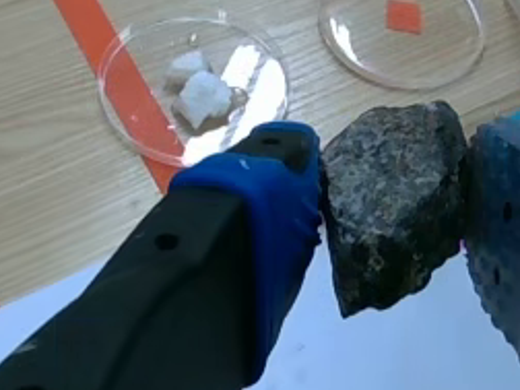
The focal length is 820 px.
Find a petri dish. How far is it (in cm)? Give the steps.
Position in the image: (397, 19)
Edges: (320, 22), (481, 22)
Apparent span = 481 - 320 = 161 px
True span ≈ 9.1 cm
Distance from the camera = focal length * true span / apparent span = 820 * 9.1 / 161 = 46.3 cm
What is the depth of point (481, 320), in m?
0.360
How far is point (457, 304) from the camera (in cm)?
36.2
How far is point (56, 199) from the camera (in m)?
0.361
